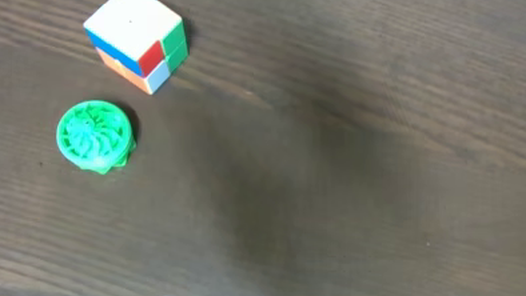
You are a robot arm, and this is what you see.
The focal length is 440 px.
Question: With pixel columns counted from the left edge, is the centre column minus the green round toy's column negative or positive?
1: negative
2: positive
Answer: 2

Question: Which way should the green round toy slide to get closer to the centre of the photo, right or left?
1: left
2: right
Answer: 2

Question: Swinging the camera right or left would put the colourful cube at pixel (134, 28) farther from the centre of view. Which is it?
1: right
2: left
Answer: 1

